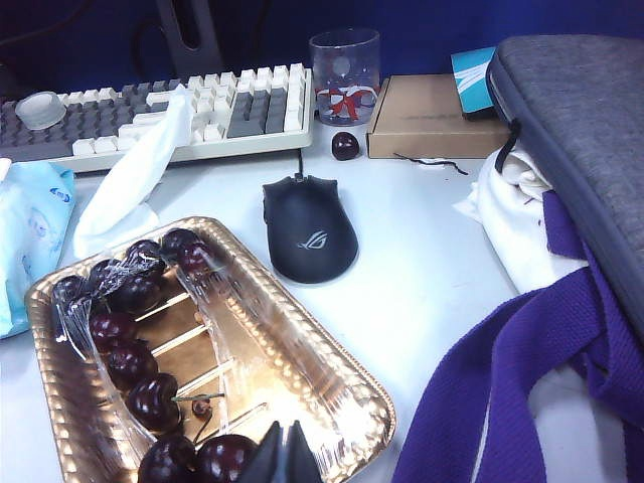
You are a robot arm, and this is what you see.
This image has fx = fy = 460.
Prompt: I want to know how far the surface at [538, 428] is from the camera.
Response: About 22.4 centimeters

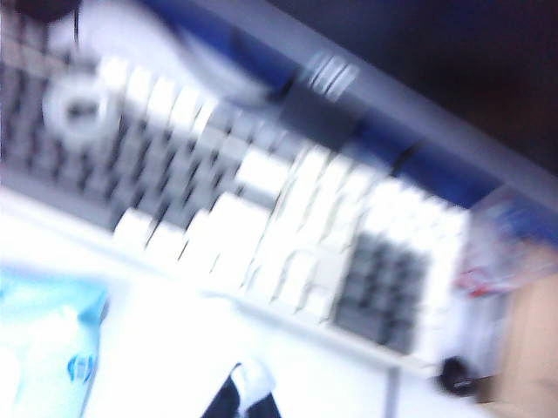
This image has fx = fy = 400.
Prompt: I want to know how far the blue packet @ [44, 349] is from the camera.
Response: About 20.9 centimeters

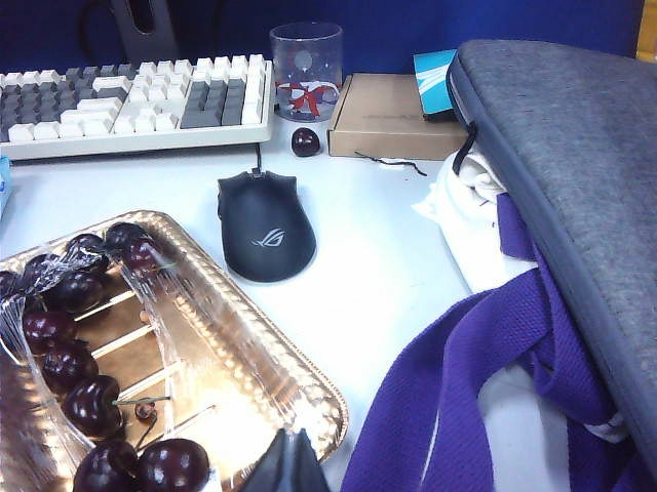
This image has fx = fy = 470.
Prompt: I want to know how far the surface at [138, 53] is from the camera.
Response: About 55.6 centimeters

